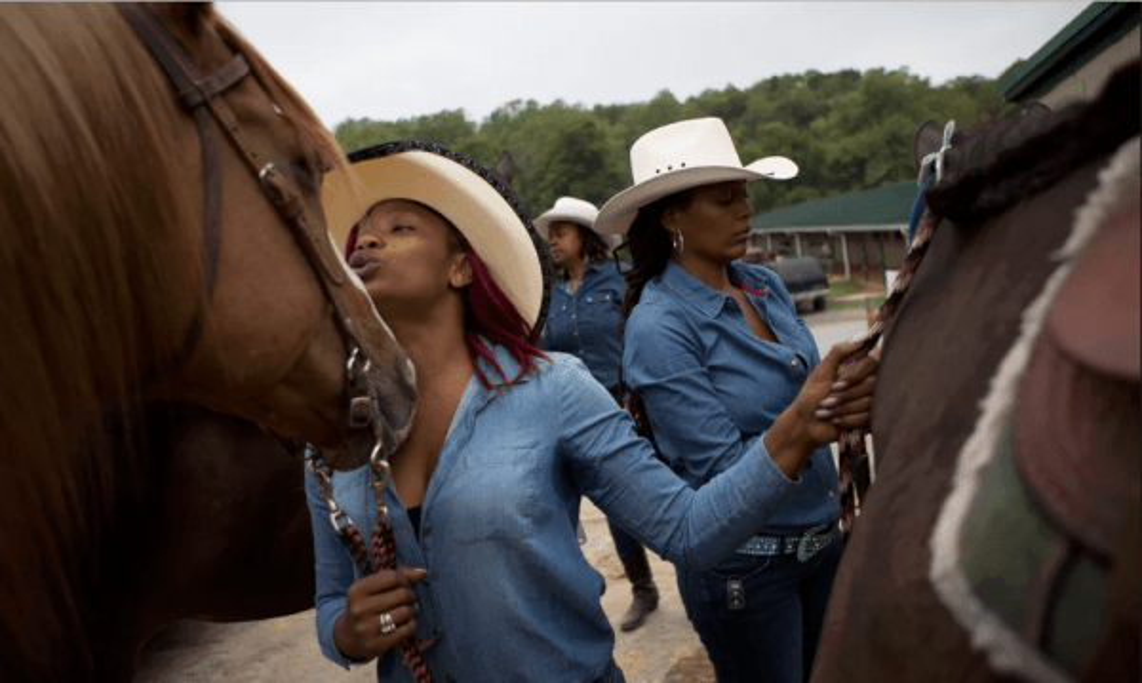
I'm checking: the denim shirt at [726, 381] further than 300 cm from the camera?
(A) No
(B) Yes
A
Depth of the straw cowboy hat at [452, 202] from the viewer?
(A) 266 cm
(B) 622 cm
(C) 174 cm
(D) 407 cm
C
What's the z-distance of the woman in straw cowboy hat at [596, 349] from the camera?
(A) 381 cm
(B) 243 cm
A
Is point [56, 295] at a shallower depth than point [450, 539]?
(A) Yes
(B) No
A
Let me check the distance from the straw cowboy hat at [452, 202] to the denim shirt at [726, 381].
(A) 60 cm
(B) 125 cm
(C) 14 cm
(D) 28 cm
A
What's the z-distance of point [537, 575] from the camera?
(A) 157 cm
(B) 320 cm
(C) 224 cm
A
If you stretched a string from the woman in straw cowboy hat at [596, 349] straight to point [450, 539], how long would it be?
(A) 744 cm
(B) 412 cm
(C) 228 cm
C
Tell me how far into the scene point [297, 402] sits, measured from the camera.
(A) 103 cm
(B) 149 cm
B
